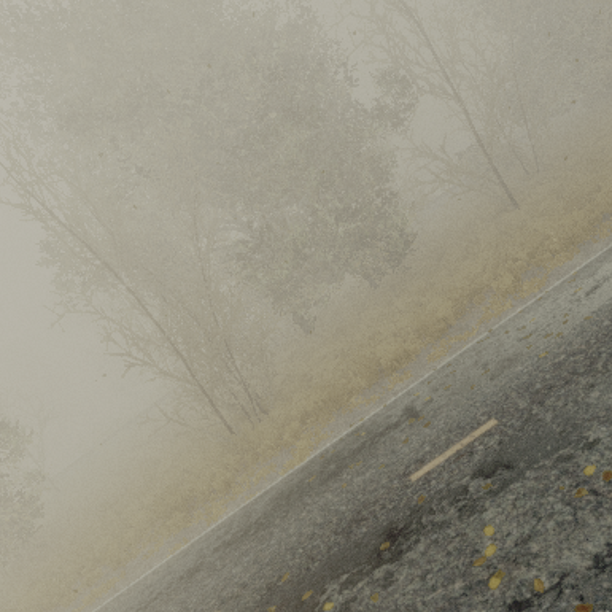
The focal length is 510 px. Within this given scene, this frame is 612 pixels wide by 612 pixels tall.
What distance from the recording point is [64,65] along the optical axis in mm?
17602

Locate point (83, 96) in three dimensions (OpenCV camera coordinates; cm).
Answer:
(-762, -705, 1759)

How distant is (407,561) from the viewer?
5.82 metres

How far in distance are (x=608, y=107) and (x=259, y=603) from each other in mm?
30670

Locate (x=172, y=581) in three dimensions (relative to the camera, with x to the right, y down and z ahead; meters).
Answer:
(-2.58, 5.32, 9.23)

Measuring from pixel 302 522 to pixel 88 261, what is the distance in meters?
9.33

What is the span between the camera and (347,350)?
1764 centimetres

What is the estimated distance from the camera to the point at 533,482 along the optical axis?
19.1ft

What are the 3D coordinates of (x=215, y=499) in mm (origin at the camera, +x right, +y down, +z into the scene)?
(-2353, 5022, 12571)

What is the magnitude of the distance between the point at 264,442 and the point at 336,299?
53.8 feet

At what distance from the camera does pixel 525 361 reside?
863 cm

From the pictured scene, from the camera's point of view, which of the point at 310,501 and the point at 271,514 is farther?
the point at 271,514

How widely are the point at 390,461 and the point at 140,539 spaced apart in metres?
8.89

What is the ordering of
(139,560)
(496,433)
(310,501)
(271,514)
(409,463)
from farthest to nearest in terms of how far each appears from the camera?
(139,560), (271,514), (310,501), (409,463), (496,433)

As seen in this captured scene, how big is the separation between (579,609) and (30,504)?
1996cm

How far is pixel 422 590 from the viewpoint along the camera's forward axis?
5.31m

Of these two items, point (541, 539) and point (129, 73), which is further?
point (129, 73)

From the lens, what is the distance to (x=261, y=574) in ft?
24.4

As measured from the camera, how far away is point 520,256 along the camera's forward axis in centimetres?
1436

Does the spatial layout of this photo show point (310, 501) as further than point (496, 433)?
Yes

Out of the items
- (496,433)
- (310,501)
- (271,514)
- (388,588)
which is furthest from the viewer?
(271,514)

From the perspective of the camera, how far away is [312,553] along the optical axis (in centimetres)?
712
